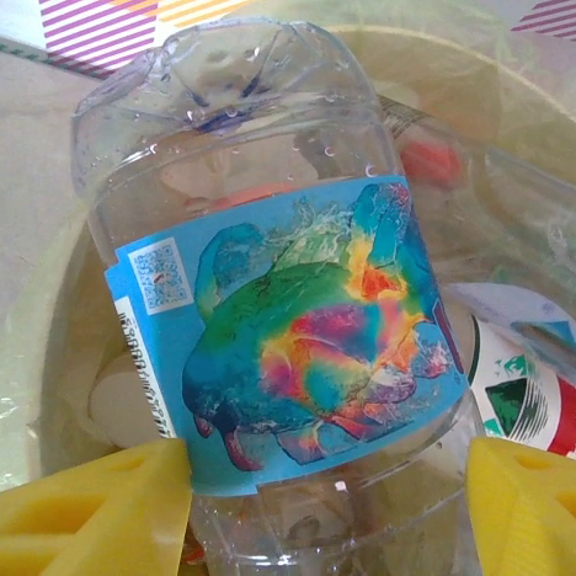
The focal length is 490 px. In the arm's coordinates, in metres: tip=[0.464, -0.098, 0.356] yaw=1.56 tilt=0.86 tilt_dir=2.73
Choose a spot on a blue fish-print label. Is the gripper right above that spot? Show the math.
Blue fish-print label: pixel (294, 318)
Spot straight below the gripper: (328, 465)
Offset right in the picture: about -0.011 m
Offset up in the picture: about 0.026 m
Picture right, in the arm's axes = (cos(yaw), sin(yaw)) = (cos(1.56), sin(1.56)) = (0.011, 1.000)
Picture up, in the arm's axes = (-sin(yaw), cos(yaw)) = (-1.000, 0.011)
Move = offset right * picture right + offset up * picture up = -0.011 * (0.011, 1.000) + 0.026 * (-1.000, 0.011) = (-0.026, -0.011) m
Target = tip + move = (0.464, -0.098) + (-0.026, -0.011) = (0.438, -0.109) m
Length of the move = sqrt((-0.026)^2 + (-0.011)^2) = 0.028 m
Lined up (within 0.02 m)? 0.028 >= 0.02, so no
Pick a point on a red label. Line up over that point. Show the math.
Red label: pixel (565, 416)
Spot straight below the gripper: (328, 465)
Offset right in the picture: about 0.104 m
Offset up in the picture: about 0.012 m
Picture right, in the arm's axes = (cos(yaw), sin(yaw)) = (cos(1.56), sin(1.56)) = (0.011, 1.000)
Picture up, in the arm's axes = (-sin(yaw), cos(yaw)) = (-1.000, 0.011)
Move = offset right * picture right + offset up * picture up = 0.104 * (0.011, 1.000) + 0.012 * (-1.000, 0.011) = (-0.011, 0.104) m
Target = tip + move = (0.464, -0.098) + (-0.011, 0.104) = (0.453, 0.006) m
Length of the move = sqrt((-0.011)^2 + 0.104^2) = 0.105 m
Lined up to begin with (within 0.02 m)? 0.105 >= 0.02, so no
